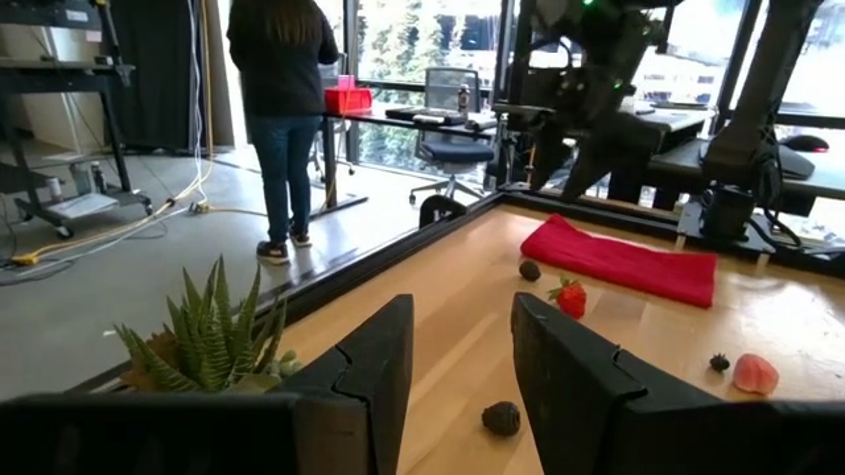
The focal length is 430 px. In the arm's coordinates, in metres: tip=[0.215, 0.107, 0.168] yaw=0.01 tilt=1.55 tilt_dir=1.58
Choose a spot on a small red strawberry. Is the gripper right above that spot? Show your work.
Small red strawberry: pixel (571, 294)
Going straight down, the gripper lands: below the image
Gap right in the image ≈ 0.157 m
Gap up in the image ≈ 0.321 m
Image right, in the arm's axes = (cos(yaw), sin(yaw)) = (cos(0.01), sin(0.01)) = (1.000, 0.010)
Image up, in the arm's axes = (-sin(yaw), cos(yaw)) = (-0.010, 1.000)
Move = gap right · image right + gap up · image up = 0.157 · (1.000, 0.010) + 0.321 · (-0.010, 1.000) = (0.154, 0.323) m
Goal = tip + move = (0.215, 0.107) + (0.154, 0.323) = (0.369, 0.430) m
Distance to move = √(0.154² + 0.323²) = 0.358 m
Lined up (within 0.02 m)? 0.358 ≥ 0.02, so no
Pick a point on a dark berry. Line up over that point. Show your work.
Dark berry: pixel (499, 417)
Going straight down, the gripper lands: below the image
Gap right in the image ≈ 0.056 m
Gap up in the image ≈ 0.153 m
Image right, in the arm's axes = (cos(yaw), sin(yaw)) = (cos(0.01), sin(0.01)) = (1.000, 0.010)
Image up, in the arm's axes = (-sin(yaw), cos(yaw)) = (-0.010, 1.000)
Move = gap right · image right + gap up · image up = 0.056 · (1.000, 0.010) + 0.153 · (-0.010, 1.000) = (0.054, 0.154) m
Goal = tip + move = (0.215, 0.107) + (0.054, 0.154) = (0.269, 0.261) m
Distance to move = √(0.054² + 0.154²) = 0.163 m
Lined up already (within 0.02 m)? 0.163 ≥ 0.02, so no
